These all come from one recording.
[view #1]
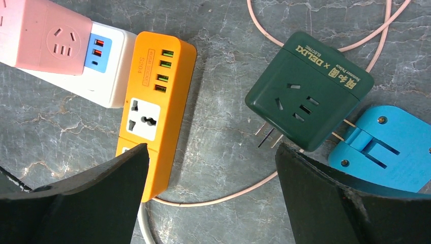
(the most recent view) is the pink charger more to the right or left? left
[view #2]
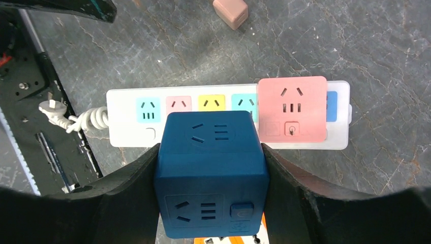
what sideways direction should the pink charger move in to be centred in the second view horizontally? left
